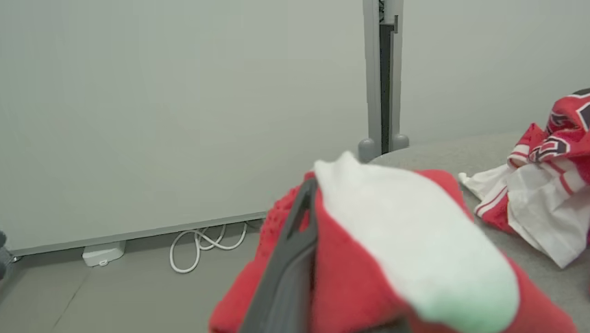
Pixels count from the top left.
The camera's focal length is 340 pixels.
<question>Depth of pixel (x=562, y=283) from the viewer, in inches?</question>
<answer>Estimated at 9.3in.</answer>
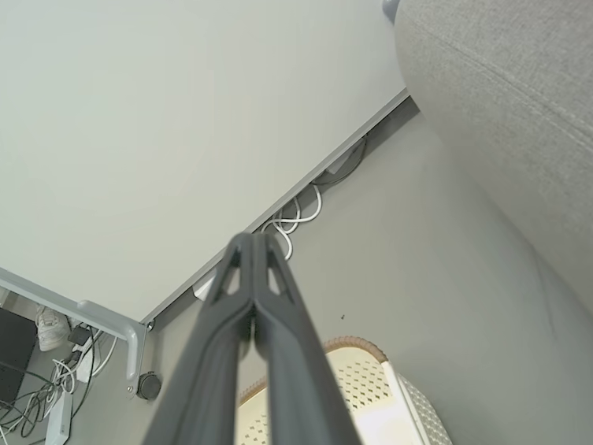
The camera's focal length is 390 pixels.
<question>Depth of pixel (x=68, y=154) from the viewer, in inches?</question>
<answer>Estimated at 27.1in.</answer>
